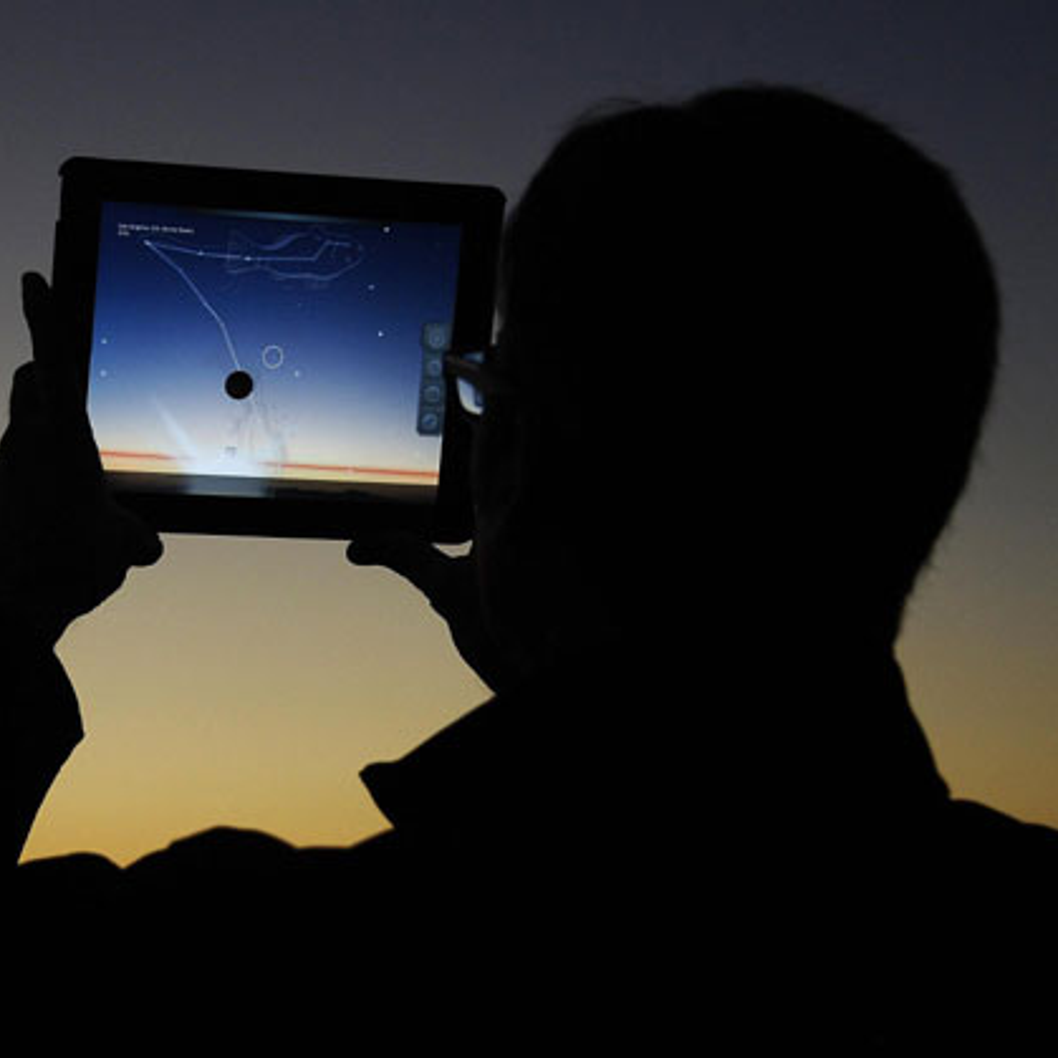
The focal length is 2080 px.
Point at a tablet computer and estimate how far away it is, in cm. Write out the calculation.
Position in the image: (276, 342)
Edge pixels: (54, 266), (468, 433)
Size in the image = sqrt((468 - 54)**2 + (433 - 266)**2) = 446 px
True size ~ 24.2 cm
Depth = focal length * true size / size in the image = 2080 * 24.2 / 446 = 112.9 cm
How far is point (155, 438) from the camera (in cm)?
113.1
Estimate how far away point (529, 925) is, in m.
0.69
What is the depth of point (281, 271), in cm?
113.5
